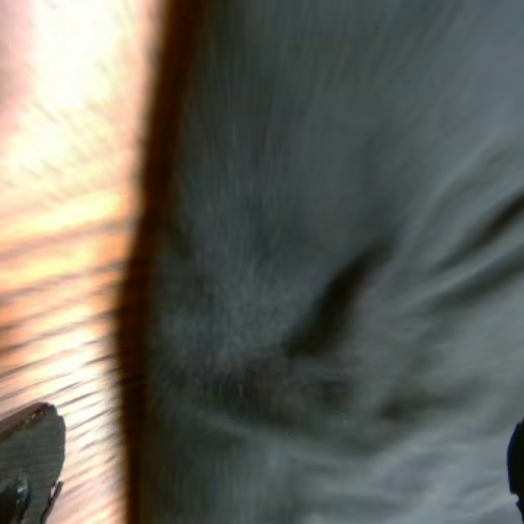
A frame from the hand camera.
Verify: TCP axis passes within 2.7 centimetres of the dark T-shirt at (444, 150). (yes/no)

No

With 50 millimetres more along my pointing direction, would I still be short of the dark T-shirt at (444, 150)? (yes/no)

Yes

